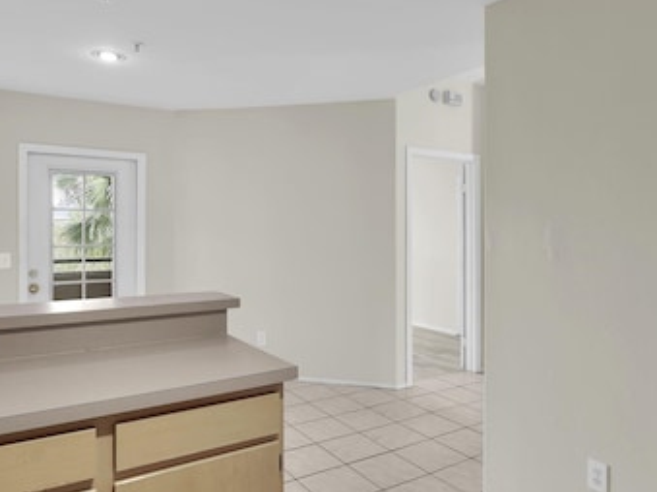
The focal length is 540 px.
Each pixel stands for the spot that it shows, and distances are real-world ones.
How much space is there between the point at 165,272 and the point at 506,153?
10.9 feet

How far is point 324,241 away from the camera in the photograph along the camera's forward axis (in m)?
4.49

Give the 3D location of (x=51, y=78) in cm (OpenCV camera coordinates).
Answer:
(-192, -116, 368)

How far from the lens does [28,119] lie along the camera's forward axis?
4.09 metres

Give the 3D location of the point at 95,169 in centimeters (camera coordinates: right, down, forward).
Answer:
(-194, -64, 447)

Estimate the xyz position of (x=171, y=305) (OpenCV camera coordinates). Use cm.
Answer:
(-57, 21, 197)

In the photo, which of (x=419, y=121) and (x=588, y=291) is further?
(x=419, y=121)

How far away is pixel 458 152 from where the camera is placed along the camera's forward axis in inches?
183

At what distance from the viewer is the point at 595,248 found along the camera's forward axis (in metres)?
2.08

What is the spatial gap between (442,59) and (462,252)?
2127mm

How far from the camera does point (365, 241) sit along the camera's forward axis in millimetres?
4370

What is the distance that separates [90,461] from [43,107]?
3.60m

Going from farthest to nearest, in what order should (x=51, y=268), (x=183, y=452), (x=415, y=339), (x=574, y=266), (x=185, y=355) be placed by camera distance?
(x=415, y=339)
(x=51, y=268)
(x=574, y=266)
(x=185, y=355)
(x=183, y=452)

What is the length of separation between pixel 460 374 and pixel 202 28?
3.55 metres

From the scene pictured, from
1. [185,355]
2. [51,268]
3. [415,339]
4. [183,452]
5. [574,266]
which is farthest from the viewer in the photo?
[415,339]

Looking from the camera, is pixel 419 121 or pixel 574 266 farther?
pixel 419 121

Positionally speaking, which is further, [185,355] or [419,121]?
[419,121]

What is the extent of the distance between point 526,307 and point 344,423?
173 centimetres

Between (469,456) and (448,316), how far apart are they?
134 inches

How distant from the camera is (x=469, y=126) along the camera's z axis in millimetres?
4750

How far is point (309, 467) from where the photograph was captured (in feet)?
9.77

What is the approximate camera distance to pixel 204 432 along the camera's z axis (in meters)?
1.53

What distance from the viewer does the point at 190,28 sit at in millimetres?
2760
